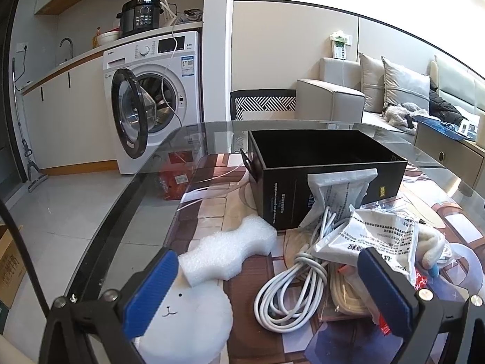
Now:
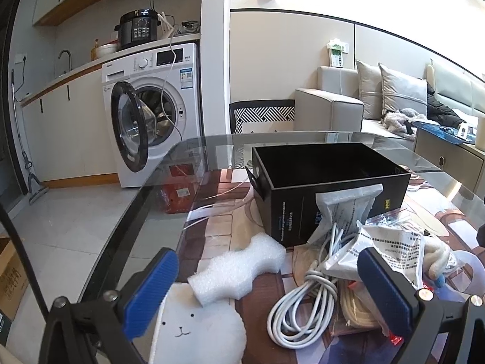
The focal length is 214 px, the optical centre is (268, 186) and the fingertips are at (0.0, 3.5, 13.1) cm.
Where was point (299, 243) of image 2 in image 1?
[291, 226]
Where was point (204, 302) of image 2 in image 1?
[193, 281]
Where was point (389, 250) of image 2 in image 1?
[381, 235]
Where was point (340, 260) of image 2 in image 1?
[331, 243]
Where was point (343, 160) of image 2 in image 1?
[339, 146]
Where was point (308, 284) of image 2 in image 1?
[297, 266]
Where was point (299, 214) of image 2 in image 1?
[292, 197]
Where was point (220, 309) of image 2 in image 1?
[208, 289]
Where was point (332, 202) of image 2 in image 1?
[324, 183]
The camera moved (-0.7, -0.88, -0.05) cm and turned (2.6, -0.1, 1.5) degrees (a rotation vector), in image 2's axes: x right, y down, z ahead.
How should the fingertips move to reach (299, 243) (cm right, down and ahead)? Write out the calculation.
Same point in image 1: (291, 226)
Lens distortion: small
Without the rotation = (291, 226) rotated by (-2.6, 0.1, -1.5) degrees = (293, 236)
Parallax in y = 236 - 243 = -7 px, too small to triangulate
Depth ~ 22.5 cm
Right of the camera ~ 3.4 cm
Down from the camera ~ 6.1 cm
Offset = (right, down, depth) - fingertips = (3.4, 6.1, 22.5) - (0.0, 3.5, 13.1) = (3.4, 2.6, 9.4) cm
Would closing now pinch that exact spot? no
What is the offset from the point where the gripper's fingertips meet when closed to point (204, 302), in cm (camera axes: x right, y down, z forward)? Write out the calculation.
Same point in image 1: (193, 281)
Lens distortion: significant, but it mostly cancels in the depth
Without the rotation = (193, 281) rotated by (-2.6, 0.1, -1.5) degrees = (194, 295)
Parallax in x = 194 - 204 = -10 px
Pixels from centre = 194 - 268 = -74 px
Depth = (focal length * move right - pixels from centre * move ahead) / parallax = (214 * (-0.7) - (-74) * (-0.05)) / (-10) = (-149.8 - 3.7) / (-10) = -153.5 / (-10) = 15.3 cm
Right of the camera ~ -5.3 cm
Down from the camera ~ 9.5 cm
Offset = (right, down, depth) - fingertips = (-5.3, 9.5, 15.3) - (0.0, 3.5, 13.1) = (-5.3, 6.0, 2.2) cm
Would closing now pinch that exact spot? no
